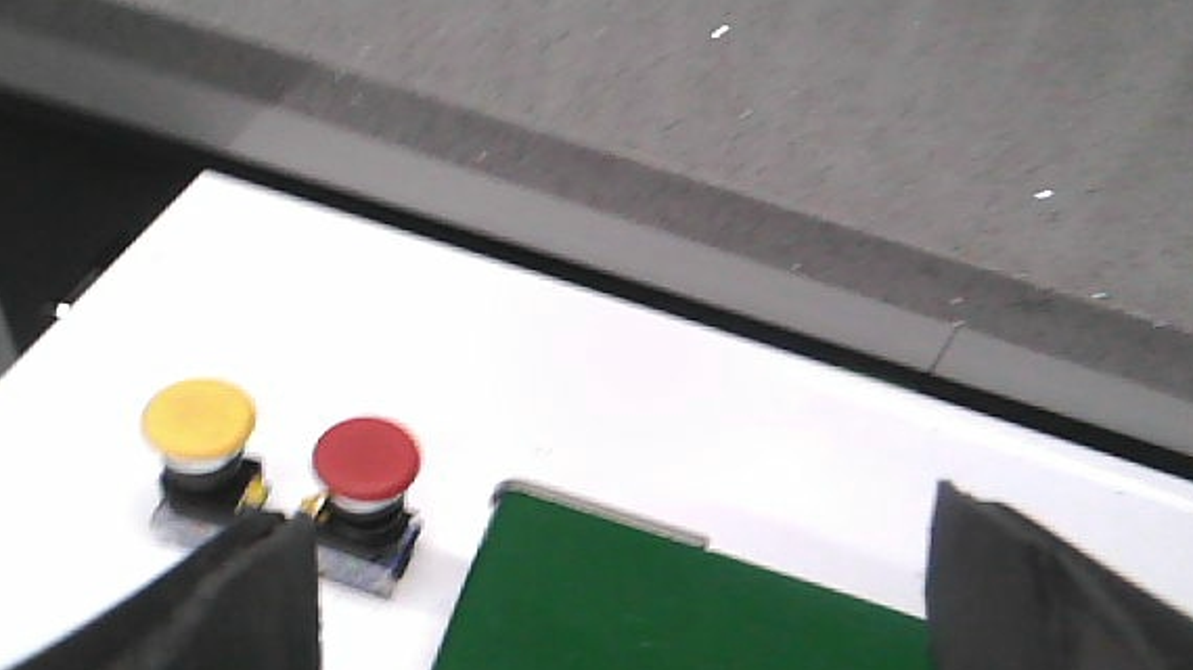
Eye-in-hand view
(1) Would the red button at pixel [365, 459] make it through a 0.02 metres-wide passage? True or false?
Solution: False
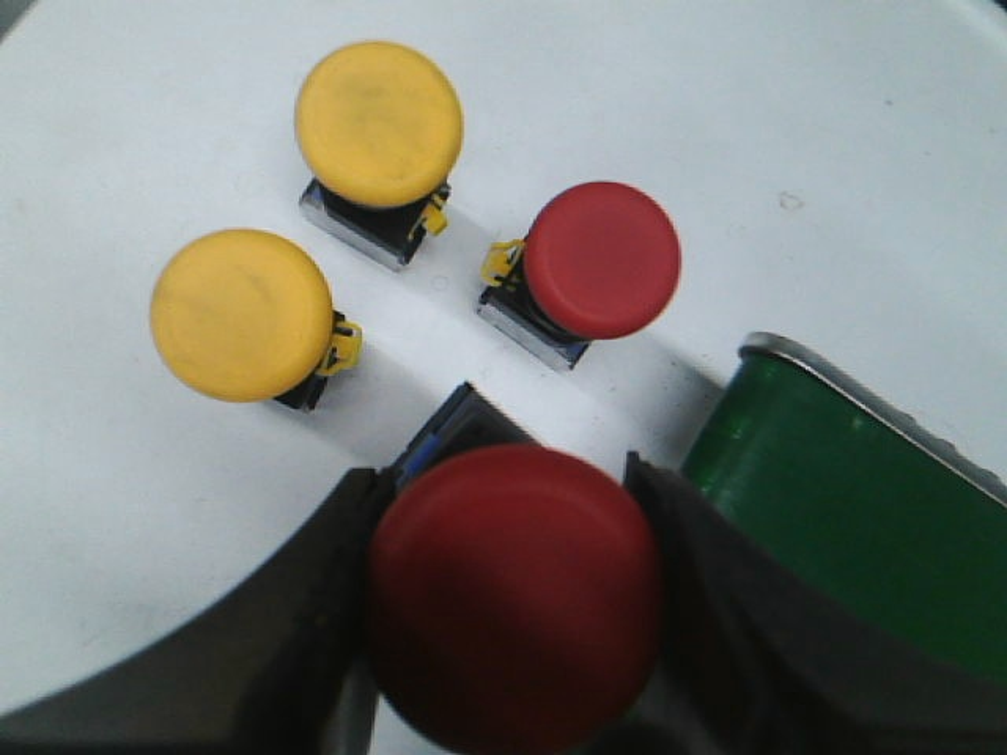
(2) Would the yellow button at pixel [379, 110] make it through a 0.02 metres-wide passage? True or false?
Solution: False
